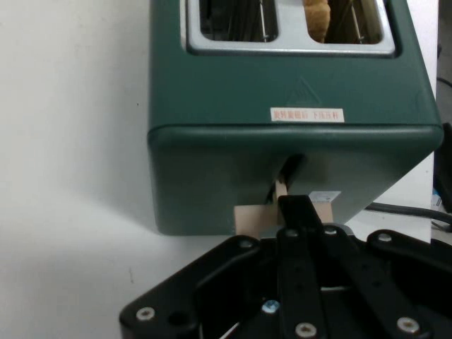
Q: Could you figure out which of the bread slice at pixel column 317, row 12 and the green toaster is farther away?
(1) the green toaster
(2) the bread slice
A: 2
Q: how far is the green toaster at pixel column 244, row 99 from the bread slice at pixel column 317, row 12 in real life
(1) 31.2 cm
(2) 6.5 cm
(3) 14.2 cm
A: 2
